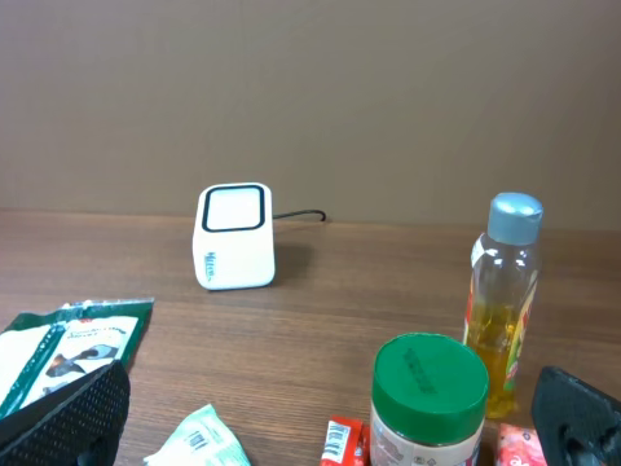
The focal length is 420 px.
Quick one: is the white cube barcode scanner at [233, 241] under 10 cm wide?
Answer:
Yes
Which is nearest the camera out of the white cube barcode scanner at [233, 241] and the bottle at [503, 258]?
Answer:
The bottle
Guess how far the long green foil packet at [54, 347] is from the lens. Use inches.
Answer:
Approx. 14.5 in
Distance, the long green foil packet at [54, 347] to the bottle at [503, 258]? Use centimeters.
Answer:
Approx. 37.9 cm
